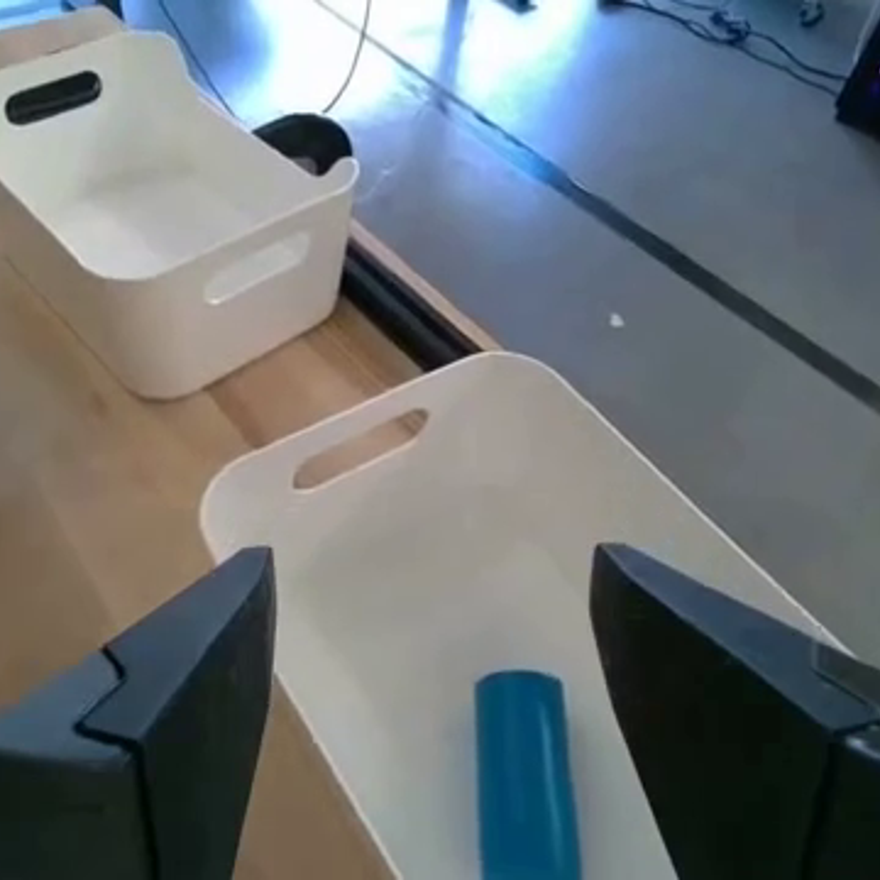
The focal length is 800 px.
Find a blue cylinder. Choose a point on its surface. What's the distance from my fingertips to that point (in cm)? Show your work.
Where the fingertips would meet: at (445, 577), depth ~ 10.9 cm
Blue cylinder: at (524, 729), depth ~ 26.1 cm
Ahead = object depth - fingertip depth = 26.1 - 10.9 = 15.2 cm
Right of the fingertips ~ 4.1 cm
Down from the fingertips ~ 7.7 cm
Total distance = sqrt(ahead**2 + right**2 + down**2) = sqrt(15.2**2 + 4.1**2 + 7.7**2) = 17.5 cm
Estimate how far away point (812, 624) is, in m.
0.229
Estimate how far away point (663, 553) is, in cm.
27.4
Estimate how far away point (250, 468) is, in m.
0.263
